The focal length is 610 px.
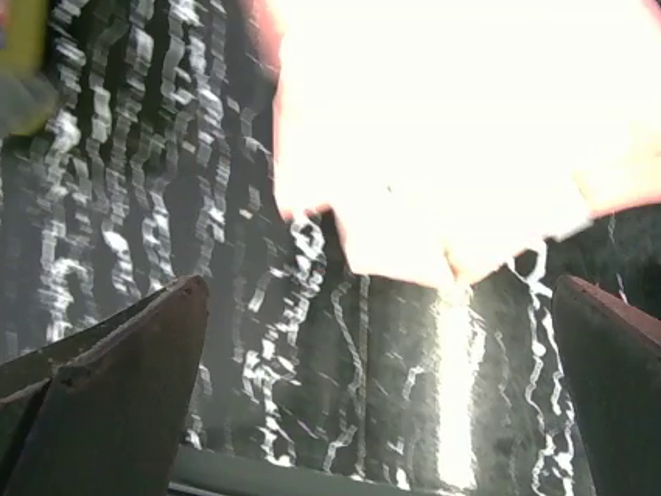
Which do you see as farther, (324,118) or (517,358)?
(324,118)

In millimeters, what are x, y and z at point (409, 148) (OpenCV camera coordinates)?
(54, -68, 409)

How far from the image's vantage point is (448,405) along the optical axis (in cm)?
41.1

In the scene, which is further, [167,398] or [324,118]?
[324,118]

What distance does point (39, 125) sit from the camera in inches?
26.21

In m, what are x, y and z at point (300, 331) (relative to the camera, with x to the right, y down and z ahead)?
(-0.022, 0.064, 0.477)

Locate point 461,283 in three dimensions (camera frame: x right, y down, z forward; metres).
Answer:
(0.088, 0.024, 0.407)

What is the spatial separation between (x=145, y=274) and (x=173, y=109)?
15.2 cm

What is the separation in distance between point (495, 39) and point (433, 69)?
4.6 centimetres

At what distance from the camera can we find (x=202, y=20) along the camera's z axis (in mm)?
545

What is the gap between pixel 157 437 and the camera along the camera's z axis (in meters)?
0.125

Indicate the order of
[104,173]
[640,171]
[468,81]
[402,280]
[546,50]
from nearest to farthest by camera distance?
[640,171] → [546,50] → [468,81] → [402,280] → [104,173]

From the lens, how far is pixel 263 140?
1.650 feet

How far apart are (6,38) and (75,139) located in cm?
11.1

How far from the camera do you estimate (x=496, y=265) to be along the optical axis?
395 millimetres

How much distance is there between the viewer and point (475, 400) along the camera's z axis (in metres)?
0.401

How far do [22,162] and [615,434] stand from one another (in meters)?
0.696

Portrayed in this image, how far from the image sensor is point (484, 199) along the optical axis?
0.398 meters

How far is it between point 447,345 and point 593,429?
28.6 cm

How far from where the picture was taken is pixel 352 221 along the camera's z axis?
43.8cm

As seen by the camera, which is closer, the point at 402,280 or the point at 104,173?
the point at 402,280

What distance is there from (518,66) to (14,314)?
0.573m

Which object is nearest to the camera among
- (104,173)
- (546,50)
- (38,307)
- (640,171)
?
(640,171)
